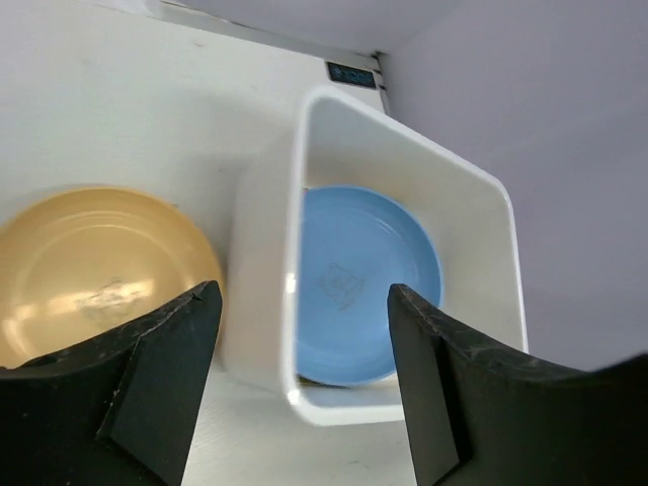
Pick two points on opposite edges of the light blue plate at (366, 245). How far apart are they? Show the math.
Physical size ~ 18.9 cm
Edge pixels: (367, 382), (373, 191)
Size in pixels = sqrt((373 - 367)**2 + (382 - 191)**2) = 191 px
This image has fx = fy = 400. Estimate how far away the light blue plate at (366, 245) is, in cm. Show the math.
Distance from the camera = focal length * physical size / size in pixels = 400 * 18.9 / 191 = 39.6 cm
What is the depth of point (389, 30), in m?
0.64
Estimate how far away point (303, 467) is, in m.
0.44
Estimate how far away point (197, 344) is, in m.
0.12
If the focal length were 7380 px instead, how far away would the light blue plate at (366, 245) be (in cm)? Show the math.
Distance from the camera = focal length * physical size / size in pixels = 7380 * 18.9 / 191 = 730.3 cm
